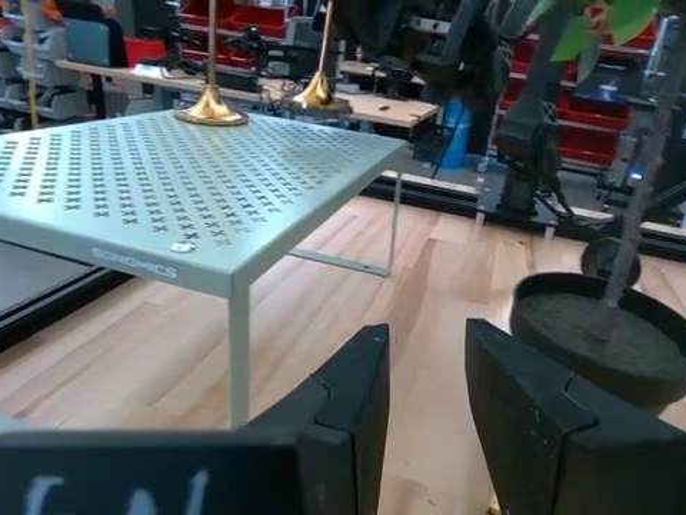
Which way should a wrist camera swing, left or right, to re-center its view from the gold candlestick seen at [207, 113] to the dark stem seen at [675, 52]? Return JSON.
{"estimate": "right"}

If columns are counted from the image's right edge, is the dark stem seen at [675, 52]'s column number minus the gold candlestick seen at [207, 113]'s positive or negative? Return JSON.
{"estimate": "negative"}

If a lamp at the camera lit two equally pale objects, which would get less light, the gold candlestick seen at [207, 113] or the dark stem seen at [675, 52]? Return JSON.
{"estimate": "the gold candlestick"}

